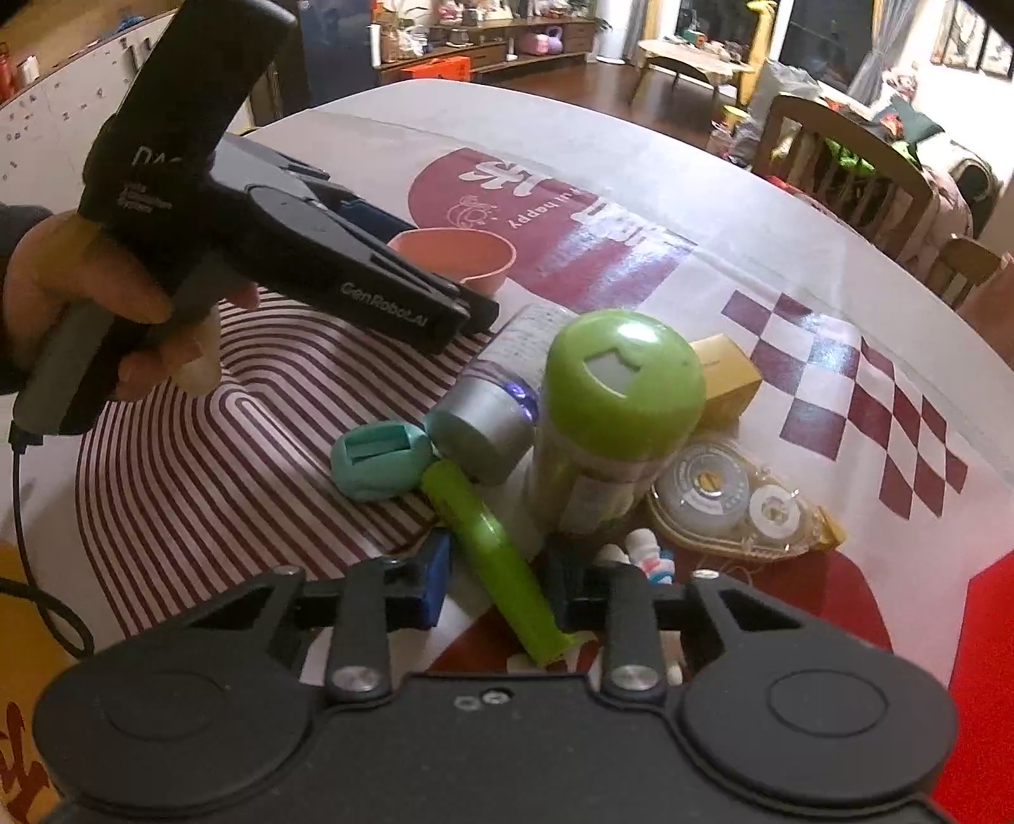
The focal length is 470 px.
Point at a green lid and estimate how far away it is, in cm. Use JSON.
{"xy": [625, 385], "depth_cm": 10.9}
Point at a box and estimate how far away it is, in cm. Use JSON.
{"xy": [734, 379], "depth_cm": 17.9}
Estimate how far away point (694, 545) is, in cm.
15.9
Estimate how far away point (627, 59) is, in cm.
322.7
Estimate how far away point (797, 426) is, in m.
0.200
